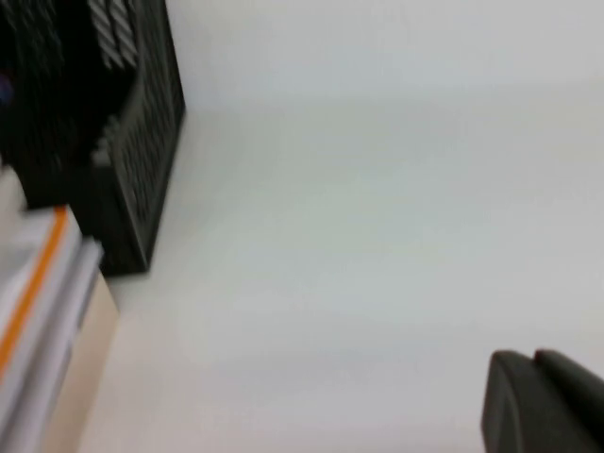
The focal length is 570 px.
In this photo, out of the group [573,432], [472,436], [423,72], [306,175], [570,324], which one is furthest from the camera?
[423,72]

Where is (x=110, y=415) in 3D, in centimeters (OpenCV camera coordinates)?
(-10.0, 9.3, 30.4)

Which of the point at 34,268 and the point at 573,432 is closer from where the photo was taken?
the point at 573,432

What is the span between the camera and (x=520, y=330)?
33.2cm

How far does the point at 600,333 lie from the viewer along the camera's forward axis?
32.8cm

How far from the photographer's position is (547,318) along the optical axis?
339 mm

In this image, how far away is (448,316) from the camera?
34.4 centimetres

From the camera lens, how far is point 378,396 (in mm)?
303

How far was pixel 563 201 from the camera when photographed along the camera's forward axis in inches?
16.86

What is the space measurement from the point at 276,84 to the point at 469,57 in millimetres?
193

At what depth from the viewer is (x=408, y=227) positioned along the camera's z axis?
1.358ft

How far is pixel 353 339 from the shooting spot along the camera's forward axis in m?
0.335

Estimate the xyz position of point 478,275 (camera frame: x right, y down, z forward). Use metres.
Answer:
(0.115, 0.023, 0.371)

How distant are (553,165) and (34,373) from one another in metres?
0.402

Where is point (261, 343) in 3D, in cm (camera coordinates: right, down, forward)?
(-2.2, 6.1, 33.6)

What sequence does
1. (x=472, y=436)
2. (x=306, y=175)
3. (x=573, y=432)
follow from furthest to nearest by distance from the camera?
(x=306, y=175) → (x=472, y=436) → (x=573, y=432)

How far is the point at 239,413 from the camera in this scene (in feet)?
0.984

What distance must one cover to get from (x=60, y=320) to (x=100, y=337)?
0.041 meters

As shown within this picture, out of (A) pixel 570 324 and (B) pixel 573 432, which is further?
(A) pixel 570 324

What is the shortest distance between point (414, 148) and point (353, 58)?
5.02 inches

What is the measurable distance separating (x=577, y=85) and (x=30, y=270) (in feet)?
1.734

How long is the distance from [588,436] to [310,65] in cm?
52.5

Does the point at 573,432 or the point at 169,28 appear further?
the point at 169,28
